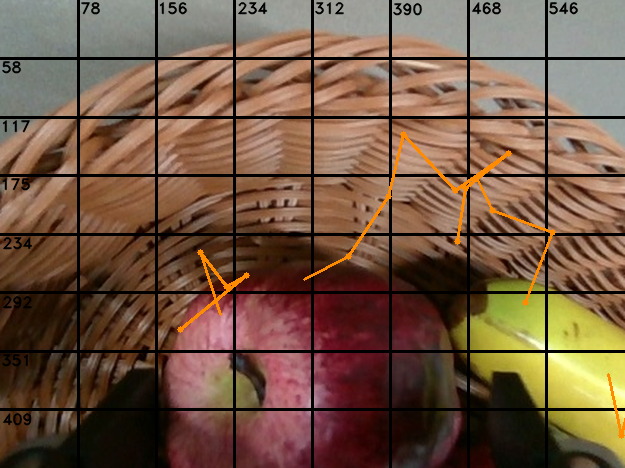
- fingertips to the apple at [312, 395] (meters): 0.049
